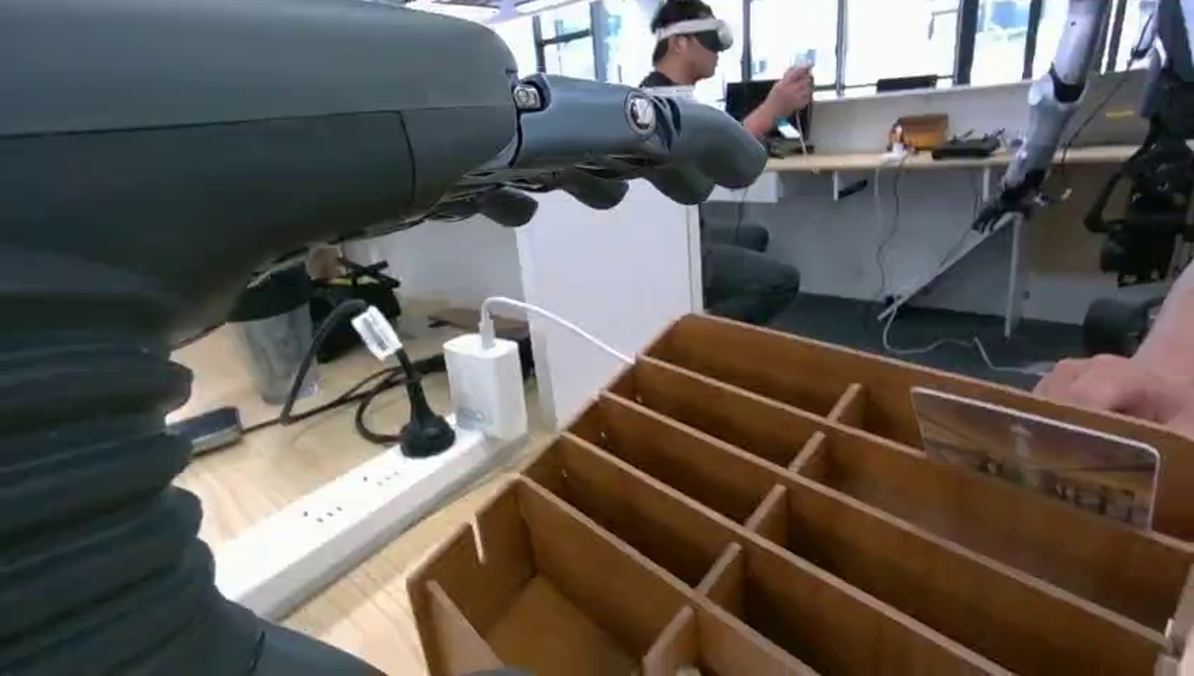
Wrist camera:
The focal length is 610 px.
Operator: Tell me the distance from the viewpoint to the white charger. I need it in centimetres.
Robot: 40.8 centimeters.
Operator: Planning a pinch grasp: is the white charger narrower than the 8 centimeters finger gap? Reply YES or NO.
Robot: YES.
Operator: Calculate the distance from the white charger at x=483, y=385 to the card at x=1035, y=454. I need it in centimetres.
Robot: 31.3 centimeters.
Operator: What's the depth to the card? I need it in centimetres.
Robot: 15.8 centimeters.
